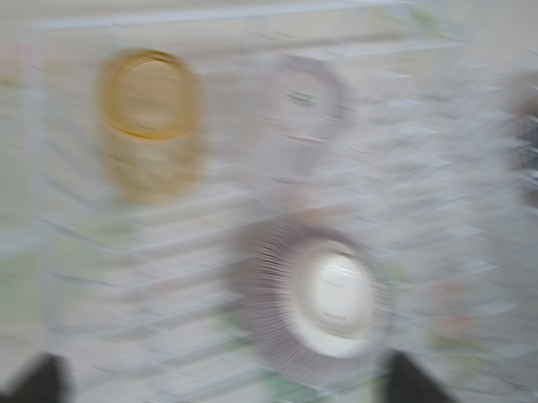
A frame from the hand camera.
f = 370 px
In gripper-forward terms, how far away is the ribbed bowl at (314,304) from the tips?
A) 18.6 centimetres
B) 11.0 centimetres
B)

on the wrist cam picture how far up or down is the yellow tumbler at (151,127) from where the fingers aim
up: 0.6 centimetres

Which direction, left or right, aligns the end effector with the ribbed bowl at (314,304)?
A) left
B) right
B)

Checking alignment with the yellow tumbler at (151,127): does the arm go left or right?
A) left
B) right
A)

